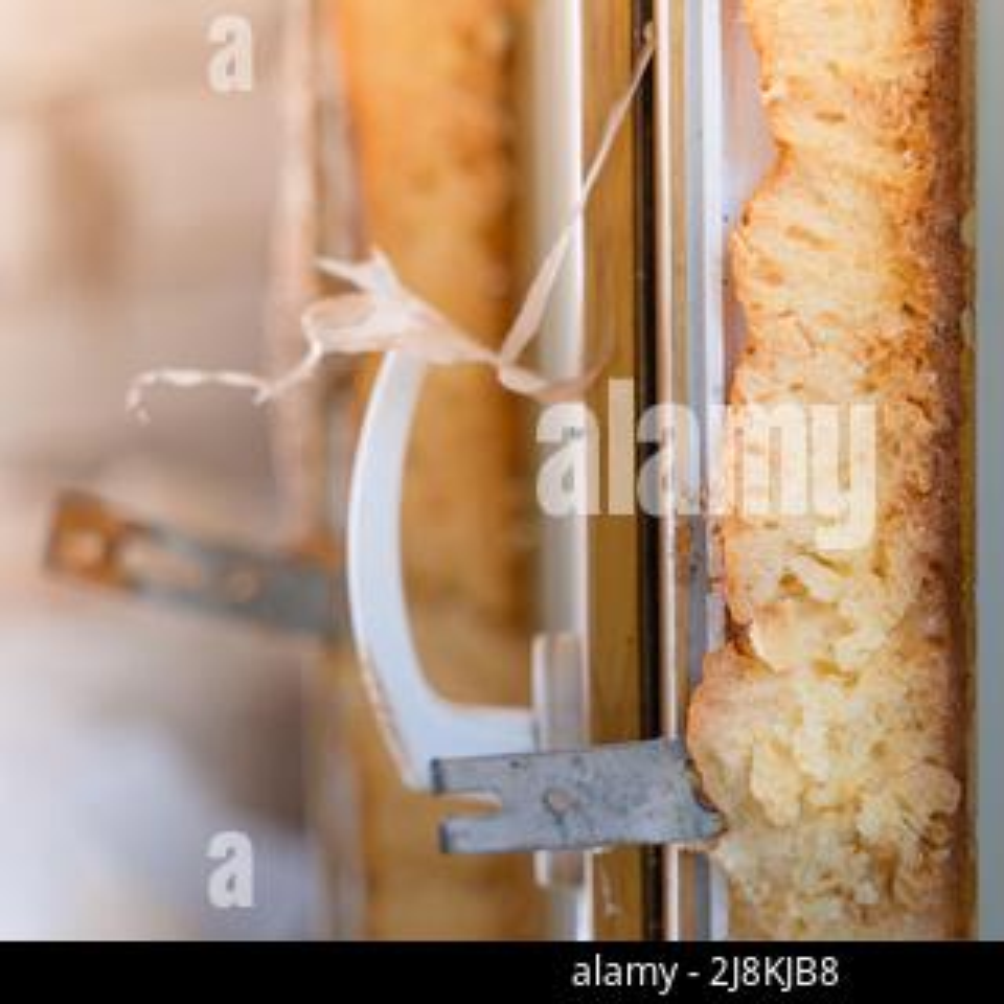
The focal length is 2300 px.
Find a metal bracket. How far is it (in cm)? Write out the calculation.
Location: (189, 569)
Endpoints: (51, 531), (340, 610)
Size in the image = √((340 − 51)² + (610 − 531)²) = 300 px
Physical size ≈ 9.0 cm
Depth = focal length × physical size / size in the image = 2300 × 9.0 / 300 = 69.0 cm
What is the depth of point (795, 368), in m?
0.40
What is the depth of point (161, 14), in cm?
68.5
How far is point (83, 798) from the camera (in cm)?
70.3
